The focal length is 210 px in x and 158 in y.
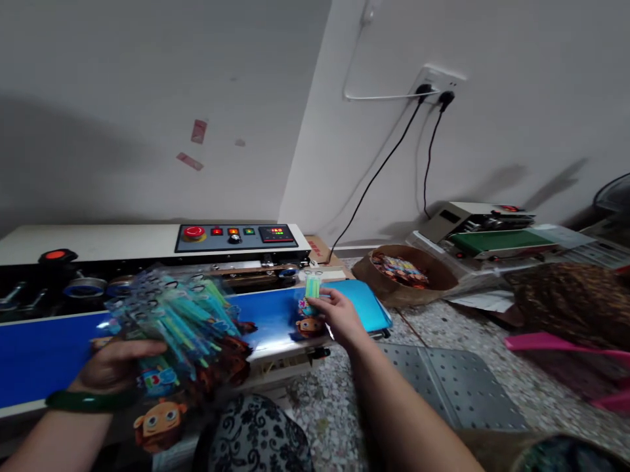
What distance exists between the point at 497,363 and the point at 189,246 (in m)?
1.35

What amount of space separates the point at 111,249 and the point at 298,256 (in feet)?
1.19

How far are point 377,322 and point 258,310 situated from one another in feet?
0.82

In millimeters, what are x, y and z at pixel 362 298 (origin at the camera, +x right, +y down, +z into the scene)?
(109, 196, 499)

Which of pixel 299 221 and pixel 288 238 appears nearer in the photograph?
pixel 288 238

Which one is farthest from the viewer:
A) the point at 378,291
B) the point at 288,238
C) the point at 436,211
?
the point at 436,211

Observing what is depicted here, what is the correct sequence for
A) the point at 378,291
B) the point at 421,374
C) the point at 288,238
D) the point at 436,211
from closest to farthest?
the point at 288,238 → the point at 421,374 → the point at 378,291 → the point at 436,211

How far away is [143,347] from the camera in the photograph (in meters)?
0.18

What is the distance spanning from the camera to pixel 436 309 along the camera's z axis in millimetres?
1137

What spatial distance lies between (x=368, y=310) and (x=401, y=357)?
0.44 metres

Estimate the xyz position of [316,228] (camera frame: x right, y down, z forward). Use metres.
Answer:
(0.001, -0.047, 0.986)

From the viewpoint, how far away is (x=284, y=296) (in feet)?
1.43

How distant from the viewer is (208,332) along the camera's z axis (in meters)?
0.21

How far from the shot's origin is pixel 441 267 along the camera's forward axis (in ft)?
3.61

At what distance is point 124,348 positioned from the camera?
17.7cm

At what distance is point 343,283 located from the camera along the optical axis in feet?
1.79

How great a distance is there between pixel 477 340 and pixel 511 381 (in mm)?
181

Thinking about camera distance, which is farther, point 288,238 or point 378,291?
point 378,291

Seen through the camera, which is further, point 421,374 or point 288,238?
point 421,374

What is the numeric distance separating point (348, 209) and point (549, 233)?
1092 millimetres

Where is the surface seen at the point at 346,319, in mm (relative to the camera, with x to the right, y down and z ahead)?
(48, 173, 330)

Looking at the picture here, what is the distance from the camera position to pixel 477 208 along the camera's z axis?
1069mm

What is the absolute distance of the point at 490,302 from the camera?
3.666 feet
